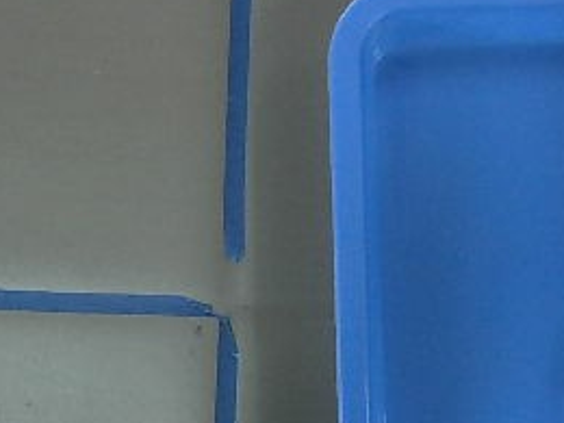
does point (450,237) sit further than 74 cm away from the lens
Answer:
Nope
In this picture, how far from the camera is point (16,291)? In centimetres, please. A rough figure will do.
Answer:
48 cm
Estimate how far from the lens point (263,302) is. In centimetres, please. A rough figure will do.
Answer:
49 cm
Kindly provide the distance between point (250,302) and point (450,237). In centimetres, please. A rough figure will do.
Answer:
10 cm
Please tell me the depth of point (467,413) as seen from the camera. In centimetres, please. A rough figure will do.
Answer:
49 cm
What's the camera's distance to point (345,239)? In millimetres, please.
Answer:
463 mm
